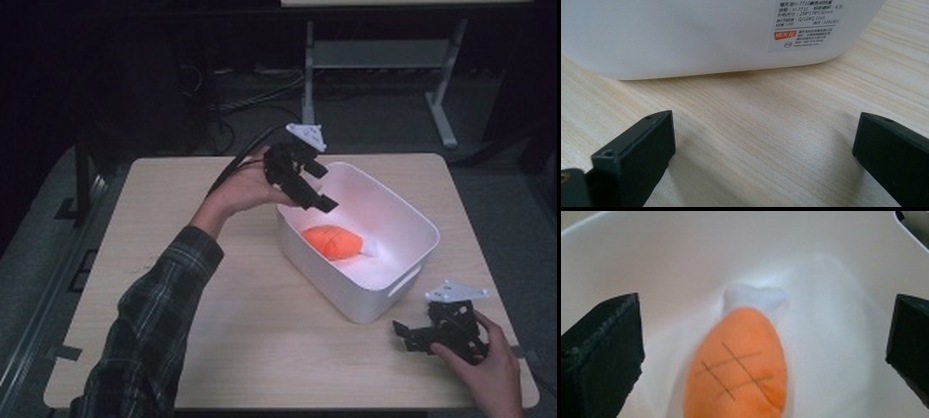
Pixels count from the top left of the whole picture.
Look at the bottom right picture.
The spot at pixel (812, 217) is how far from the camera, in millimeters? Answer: approximately 283 millimeters
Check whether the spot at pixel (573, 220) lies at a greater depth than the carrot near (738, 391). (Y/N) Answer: Y
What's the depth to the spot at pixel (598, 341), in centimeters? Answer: approximately 7.1 centimeters
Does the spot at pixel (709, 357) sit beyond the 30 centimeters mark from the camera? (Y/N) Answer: N
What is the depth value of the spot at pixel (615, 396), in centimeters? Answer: approximately 8.0 centimeters
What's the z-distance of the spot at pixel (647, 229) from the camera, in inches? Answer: approximately 7.6 inches
